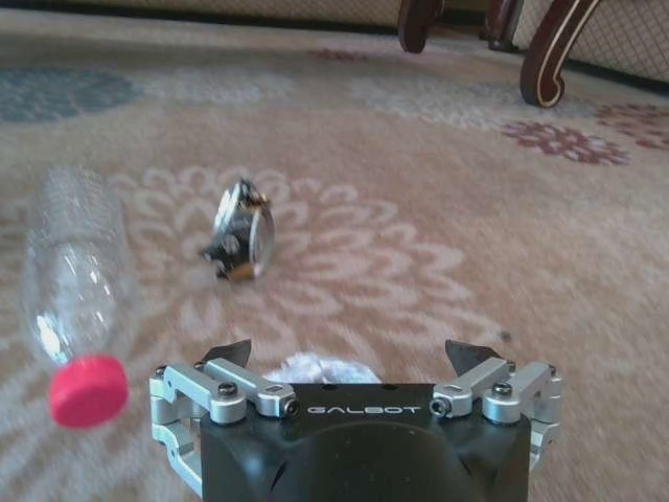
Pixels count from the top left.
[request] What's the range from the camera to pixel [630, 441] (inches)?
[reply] Approximately 9.0 in.
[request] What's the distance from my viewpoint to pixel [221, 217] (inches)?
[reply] 11.6 in.
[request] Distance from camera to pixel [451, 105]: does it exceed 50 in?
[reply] no
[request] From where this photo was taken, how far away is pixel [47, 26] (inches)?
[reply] 48.5 in from the camera.
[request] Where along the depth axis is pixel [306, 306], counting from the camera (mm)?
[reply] Approximately 298 mm.
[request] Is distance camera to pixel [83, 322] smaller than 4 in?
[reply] no
